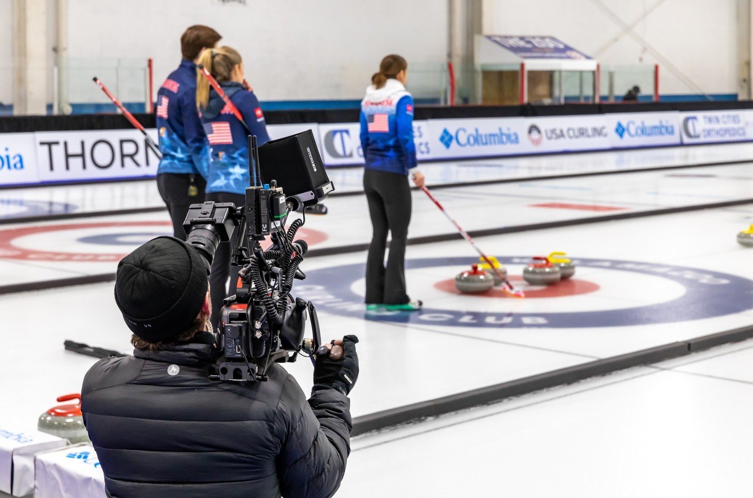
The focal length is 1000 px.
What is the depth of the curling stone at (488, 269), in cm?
792.6
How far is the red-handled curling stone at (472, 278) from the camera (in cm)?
772.7
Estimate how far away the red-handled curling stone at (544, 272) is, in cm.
801.6
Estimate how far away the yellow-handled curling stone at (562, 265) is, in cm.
832.0
